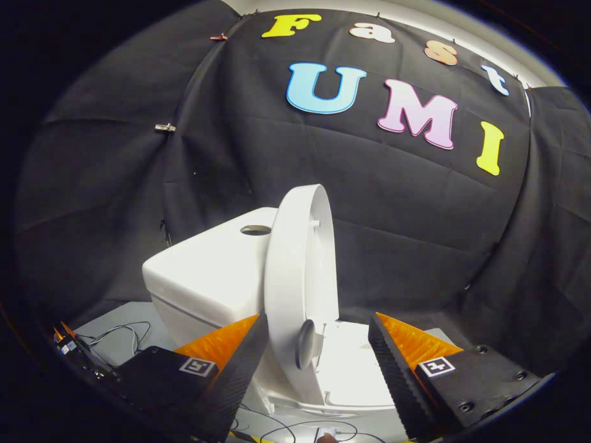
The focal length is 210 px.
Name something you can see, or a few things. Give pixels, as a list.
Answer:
- round bumper (305,344)
- white cistern (207,275)
- white toilet lid (299,275)

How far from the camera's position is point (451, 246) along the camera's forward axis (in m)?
0.809

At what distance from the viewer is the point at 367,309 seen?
103.0 centimetres

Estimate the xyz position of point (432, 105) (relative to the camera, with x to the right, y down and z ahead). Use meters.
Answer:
(0.589, -0.621, 0.633)

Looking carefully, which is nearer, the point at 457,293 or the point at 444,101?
the point at 444,101

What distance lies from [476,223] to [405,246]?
1.393ft

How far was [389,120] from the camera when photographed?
70.9 cm

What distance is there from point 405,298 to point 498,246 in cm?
66.6

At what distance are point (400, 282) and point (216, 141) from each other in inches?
48.85

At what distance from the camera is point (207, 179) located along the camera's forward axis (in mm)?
958

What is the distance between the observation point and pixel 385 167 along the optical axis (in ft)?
2.542

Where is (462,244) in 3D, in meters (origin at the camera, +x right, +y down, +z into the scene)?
(0.836, 0.129, 0.790)

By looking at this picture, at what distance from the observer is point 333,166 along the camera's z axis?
0.823 meters

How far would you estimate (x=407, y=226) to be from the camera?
835mm

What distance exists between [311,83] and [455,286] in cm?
145.3

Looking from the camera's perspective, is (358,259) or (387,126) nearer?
(387,126)

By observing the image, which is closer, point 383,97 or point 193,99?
point 383,97

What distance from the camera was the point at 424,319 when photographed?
3.269ft
